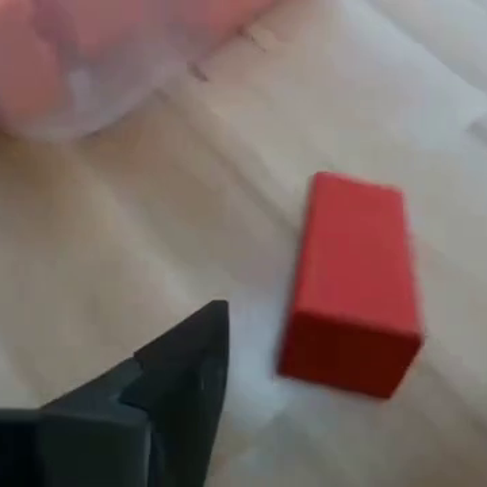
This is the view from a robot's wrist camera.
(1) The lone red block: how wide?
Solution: ~3.0 cm
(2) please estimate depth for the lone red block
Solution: ~10.5 cm
